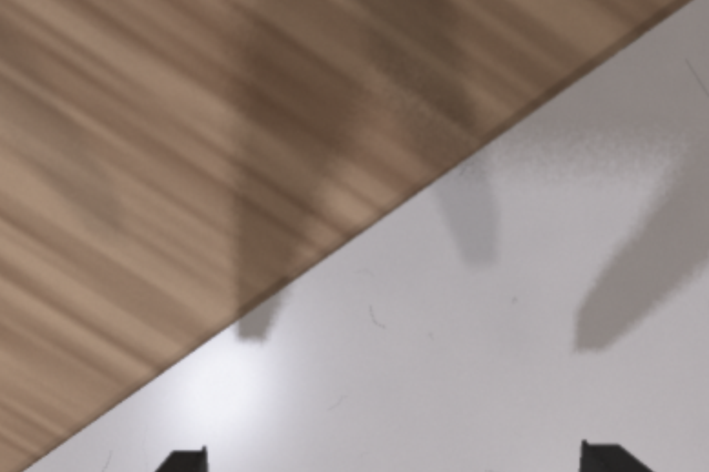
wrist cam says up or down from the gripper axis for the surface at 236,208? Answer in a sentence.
It has to go up to point at the surface at 236,208.
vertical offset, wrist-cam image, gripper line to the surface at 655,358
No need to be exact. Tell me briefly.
Approximately 1 cm up.
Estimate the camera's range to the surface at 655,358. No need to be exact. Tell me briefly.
11 cm.
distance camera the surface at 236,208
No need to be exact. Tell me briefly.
Close to 11 cm.
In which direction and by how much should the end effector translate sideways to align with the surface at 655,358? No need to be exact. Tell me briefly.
For the surface at 655,358: 5 cm right.
